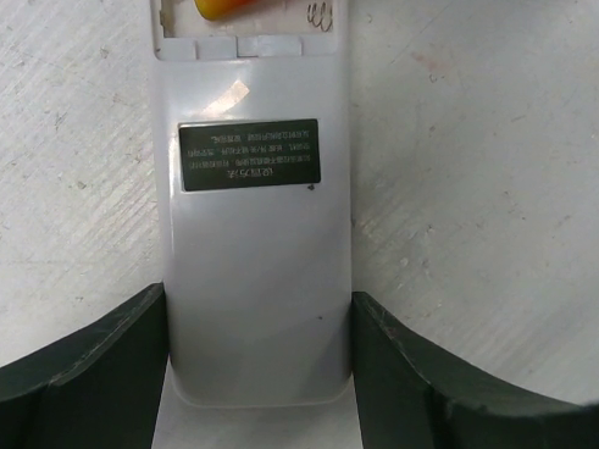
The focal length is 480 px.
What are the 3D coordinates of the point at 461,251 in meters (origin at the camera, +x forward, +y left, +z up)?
(0.154, -0.051, -0.009)

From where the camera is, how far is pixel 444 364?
0.09 m

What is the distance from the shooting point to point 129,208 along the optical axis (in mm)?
146

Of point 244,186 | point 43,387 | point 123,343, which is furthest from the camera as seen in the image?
point 244,186

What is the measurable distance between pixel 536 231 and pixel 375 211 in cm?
5.2

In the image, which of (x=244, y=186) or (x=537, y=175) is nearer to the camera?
(x=244, y=186)

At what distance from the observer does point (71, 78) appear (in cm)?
14.0

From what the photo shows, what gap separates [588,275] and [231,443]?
0.425 ft

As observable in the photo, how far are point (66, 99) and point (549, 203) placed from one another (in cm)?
15.1

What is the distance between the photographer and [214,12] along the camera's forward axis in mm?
129

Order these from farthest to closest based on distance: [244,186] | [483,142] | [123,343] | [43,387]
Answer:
[483,142]
[244,186]
[123,343]
[43,387]

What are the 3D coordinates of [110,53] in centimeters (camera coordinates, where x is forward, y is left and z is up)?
(14.0, 5.6, 5.0)

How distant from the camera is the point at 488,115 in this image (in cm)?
14.8

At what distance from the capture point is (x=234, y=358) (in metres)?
0.14

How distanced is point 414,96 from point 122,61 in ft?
0.28

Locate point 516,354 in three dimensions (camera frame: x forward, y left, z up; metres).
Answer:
(0.159, -0.071, -0.043)

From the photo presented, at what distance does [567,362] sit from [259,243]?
0.11 m

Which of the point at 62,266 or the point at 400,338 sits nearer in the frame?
the point at 400,338

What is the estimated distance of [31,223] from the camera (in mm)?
145

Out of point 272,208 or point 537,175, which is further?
point 537,175

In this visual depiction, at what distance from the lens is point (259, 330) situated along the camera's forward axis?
0.14m

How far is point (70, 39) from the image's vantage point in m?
0.14

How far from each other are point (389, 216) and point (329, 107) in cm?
4.1
